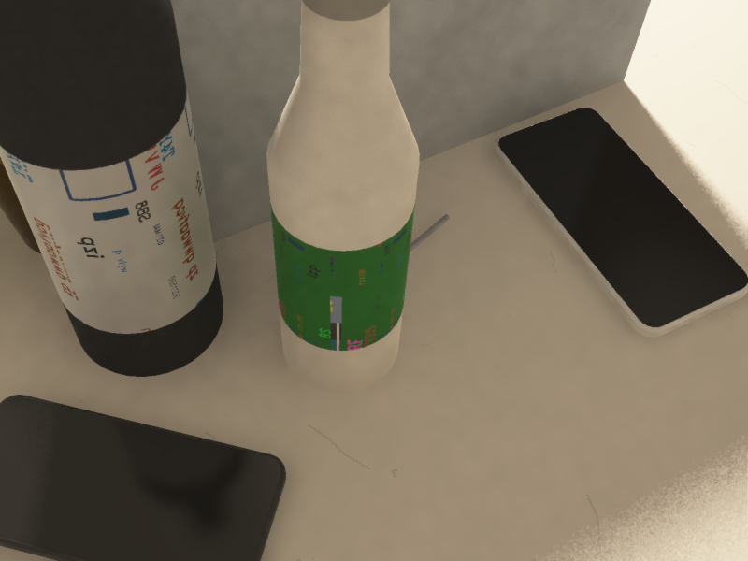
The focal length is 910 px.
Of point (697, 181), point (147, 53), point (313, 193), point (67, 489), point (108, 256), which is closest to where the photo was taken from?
point (147, 53)

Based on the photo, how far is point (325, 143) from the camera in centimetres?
32.4

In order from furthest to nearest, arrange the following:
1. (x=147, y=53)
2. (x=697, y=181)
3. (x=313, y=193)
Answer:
(x=697, y=181), (x=313, y=193), (x=147, y=53)

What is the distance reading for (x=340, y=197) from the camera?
0.335m

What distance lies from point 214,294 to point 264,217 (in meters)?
0.077

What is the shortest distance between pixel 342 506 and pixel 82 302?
149mm

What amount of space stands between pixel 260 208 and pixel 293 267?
130 millimetres

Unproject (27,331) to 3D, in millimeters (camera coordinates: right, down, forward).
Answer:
(-177, 26, 465)

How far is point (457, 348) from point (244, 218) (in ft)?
0.452

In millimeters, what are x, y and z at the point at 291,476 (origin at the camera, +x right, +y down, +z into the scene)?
(-39, 91, 424)

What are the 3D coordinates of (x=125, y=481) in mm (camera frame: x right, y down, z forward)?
(-112, 91, 411)

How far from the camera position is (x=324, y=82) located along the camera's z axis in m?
0.308

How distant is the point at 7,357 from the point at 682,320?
1.135 ft

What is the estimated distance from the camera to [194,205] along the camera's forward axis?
0.387 meters

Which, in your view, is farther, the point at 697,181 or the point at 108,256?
the point at 697,181

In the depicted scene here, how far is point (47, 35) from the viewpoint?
0.291 meters

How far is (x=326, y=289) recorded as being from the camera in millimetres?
380

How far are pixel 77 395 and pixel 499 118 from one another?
29.2 cm

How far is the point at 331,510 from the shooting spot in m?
0.415

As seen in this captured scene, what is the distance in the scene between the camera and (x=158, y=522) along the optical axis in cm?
40.0

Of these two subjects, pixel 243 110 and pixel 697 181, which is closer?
pixel 243 110

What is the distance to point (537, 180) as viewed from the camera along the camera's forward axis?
52.8cm

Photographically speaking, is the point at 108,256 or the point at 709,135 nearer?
the point at 108,256
